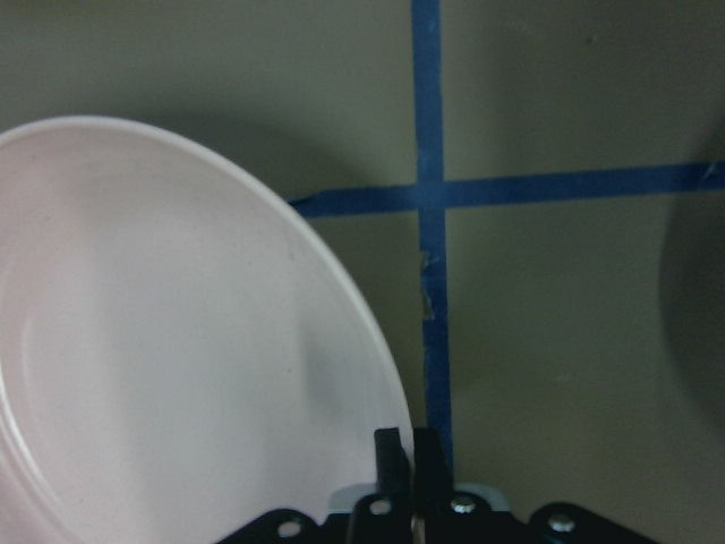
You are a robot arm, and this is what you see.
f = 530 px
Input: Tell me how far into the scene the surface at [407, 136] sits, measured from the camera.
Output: 196 millimeters
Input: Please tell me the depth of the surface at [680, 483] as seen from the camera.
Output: 214 millimeters
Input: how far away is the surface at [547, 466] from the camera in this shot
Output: 216 millimeters
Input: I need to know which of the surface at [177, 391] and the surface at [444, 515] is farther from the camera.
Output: The surface at [177, 391]
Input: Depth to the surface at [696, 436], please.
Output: 211 millimeters
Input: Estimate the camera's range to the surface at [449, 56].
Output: 190 millimeters
